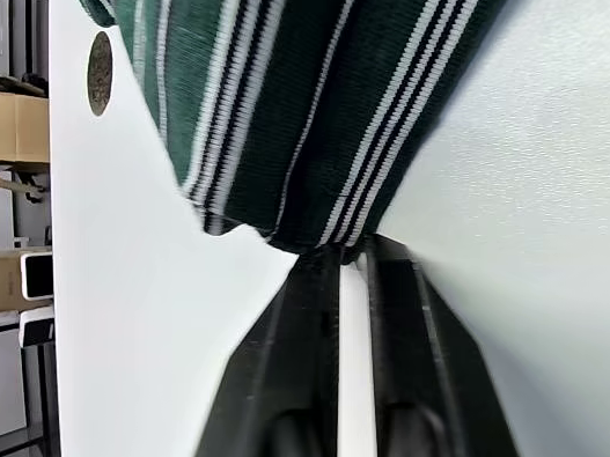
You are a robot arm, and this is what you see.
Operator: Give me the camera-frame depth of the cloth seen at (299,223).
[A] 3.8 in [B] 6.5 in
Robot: A
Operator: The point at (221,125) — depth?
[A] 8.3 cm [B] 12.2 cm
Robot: A
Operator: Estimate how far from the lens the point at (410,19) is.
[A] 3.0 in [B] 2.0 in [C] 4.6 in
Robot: A
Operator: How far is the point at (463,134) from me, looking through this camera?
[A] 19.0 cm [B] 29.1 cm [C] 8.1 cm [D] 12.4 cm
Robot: C
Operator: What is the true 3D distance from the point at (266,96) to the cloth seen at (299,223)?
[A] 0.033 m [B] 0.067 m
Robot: A
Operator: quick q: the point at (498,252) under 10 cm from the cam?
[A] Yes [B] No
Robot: A
